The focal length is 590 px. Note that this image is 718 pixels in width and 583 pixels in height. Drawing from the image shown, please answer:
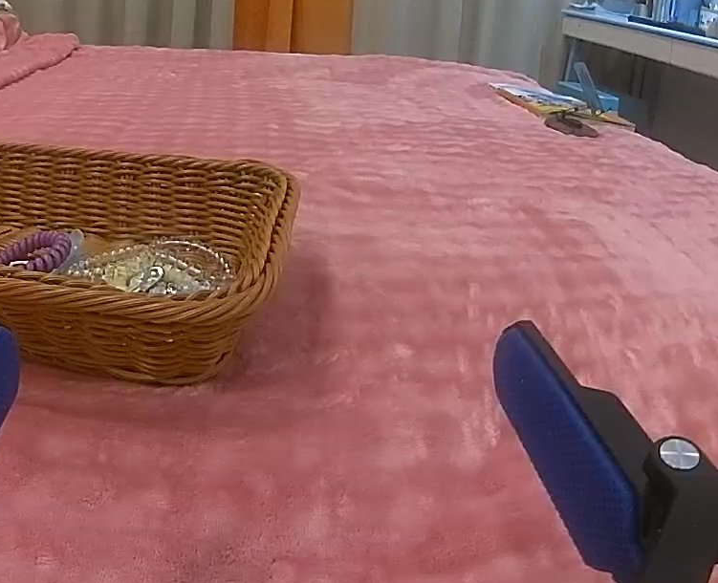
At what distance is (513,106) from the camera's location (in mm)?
1002

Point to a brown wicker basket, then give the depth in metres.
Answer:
(92, 323), 0.229 metres

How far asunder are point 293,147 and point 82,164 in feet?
0.942

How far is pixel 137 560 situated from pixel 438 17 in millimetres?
2129

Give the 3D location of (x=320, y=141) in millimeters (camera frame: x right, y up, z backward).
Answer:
(-43, 171, -663)

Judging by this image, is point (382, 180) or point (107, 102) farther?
point (107, 102)

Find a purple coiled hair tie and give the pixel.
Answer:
[39, 251]

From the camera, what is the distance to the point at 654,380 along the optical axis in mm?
303

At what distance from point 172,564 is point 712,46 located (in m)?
1.665

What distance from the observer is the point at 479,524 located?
21.5 cm

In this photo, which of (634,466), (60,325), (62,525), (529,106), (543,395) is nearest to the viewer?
(634,466)

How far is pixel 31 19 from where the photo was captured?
66.53 inches

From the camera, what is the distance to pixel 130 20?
1.758 metres

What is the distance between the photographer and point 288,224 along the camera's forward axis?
0.994ft

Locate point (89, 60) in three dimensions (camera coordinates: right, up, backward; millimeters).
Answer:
(-570, 480, -1089)

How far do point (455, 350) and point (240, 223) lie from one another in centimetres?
16.2

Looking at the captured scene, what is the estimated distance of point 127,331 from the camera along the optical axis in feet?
0.757

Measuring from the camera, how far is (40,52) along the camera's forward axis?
3.416ft
